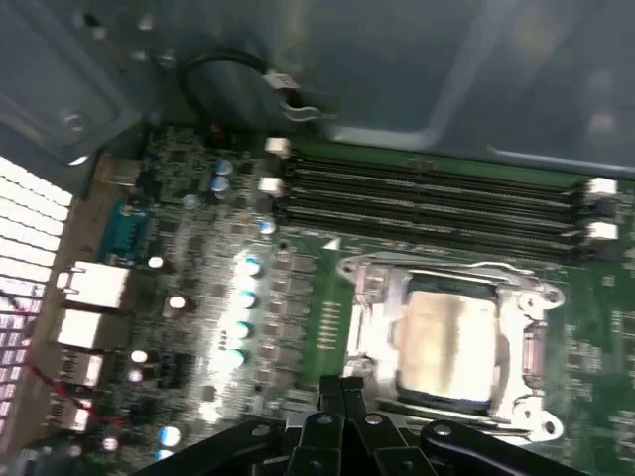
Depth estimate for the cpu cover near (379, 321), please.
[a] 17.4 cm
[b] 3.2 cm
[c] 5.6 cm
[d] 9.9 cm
a

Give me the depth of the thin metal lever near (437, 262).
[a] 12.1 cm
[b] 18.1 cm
b

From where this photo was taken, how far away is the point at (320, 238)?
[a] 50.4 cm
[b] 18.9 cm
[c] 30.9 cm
b

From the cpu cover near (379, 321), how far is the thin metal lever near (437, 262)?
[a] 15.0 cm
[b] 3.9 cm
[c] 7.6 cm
b

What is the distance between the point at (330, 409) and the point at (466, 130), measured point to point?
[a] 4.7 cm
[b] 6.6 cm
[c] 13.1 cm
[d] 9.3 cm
c

